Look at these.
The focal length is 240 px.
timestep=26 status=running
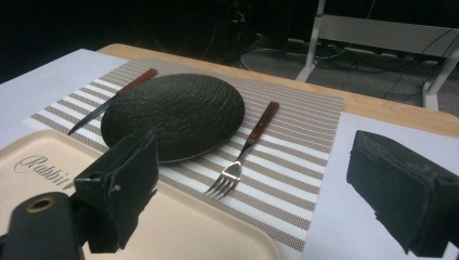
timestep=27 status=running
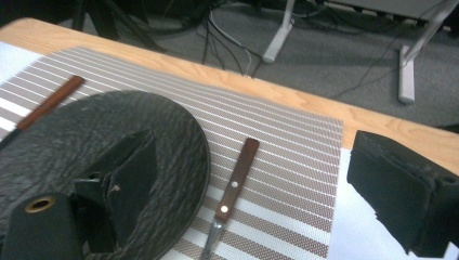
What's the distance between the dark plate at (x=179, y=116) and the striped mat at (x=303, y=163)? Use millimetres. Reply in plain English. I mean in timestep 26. Estimated: 193mm.
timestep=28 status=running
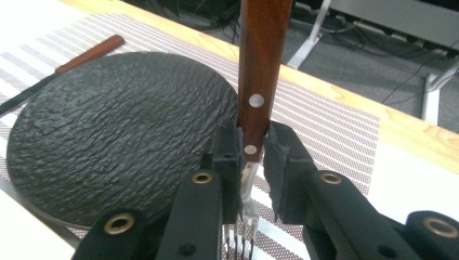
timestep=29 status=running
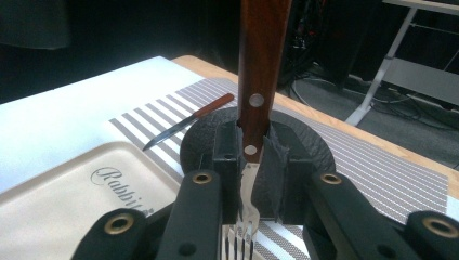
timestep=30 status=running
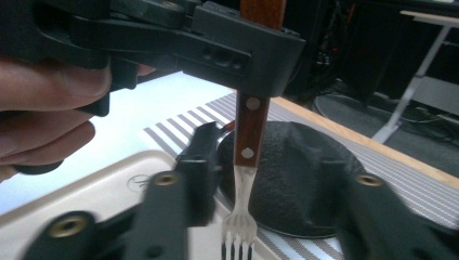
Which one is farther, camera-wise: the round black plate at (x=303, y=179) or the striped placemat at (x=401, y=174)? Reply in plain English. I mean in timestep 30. It would be the striped placemat.
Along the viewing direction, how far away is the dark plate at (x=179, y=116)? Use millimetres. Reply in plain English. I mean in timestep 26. Its depth is about 363mm.
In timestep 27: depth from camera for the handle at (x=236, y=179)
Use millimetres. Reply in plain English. Depth: 242mm.
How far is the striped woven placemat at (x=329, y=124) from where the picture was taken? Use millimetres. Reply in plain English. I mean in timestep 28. Roughly 276mm.
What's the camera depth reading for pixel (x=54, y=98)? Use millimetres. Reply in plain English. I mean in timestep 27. About 300mm from the camera.
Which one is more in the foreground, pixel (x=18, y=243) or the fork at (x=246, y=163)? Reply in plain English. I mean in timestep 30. Looks like the fork at (x=246, y=163).
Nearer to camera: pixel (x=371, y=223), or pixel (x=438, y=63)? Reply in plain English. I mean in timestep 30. Pixel (x=371, y=223) sits closer.
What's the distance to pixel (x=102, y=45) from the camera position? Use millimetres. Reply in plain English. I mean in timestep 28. I'd say 312mm.
